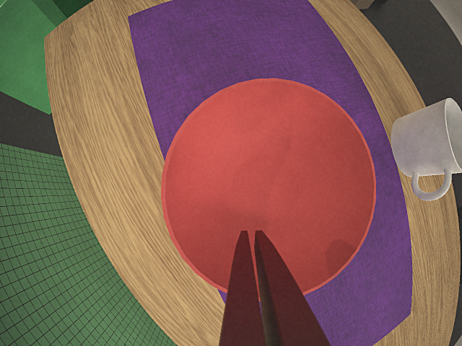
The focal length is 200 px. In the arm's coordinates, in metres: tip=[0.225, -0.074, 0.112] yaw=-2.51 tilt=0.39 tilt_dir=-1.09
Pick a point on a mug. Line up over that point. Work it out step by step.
Mug: pixel (429, 145)
Going straight down, the gripper lands at: (236, 216)
Error right in the image: about 0.212 m
Error up in the image: about 0.067 m
Image right, in the arm's axes = (cos(yaw), sin(yaw)) = (cos(-2.51), sin(-2.51)) = (-0.807, -0.590)
Image up, in the arm's axes = (-sin(yaw), cos(yaw)) = (0.590, -0.807)
Move = error right * image right + error up * image up = 0.212 * (-0.807, -0.590) + 0.067 * (0.590, -0.807) = (-0.132, -0.179) m
New position = tip + move = (0.225, -0.074) + (-0.132, -0.179) = (0.093, -0.253) m
Distance to move = sqrt((-0.132)^2 + (-0.179)^2) = 0.222 m
Lined up before the move (within 0.02 m)? 0.222 >= 0.02, so no
